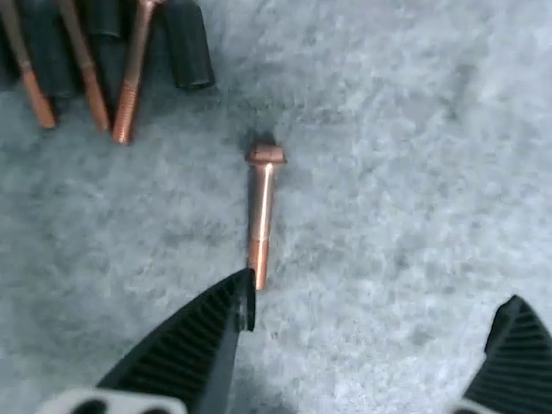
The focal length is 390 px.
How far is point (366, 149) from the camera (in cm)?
18.9
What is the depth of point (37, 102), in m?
0.18
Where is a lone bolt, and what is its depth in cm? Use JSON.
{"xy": [261, 212], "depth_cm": 19.0}
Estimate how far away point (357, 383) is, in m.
0.21
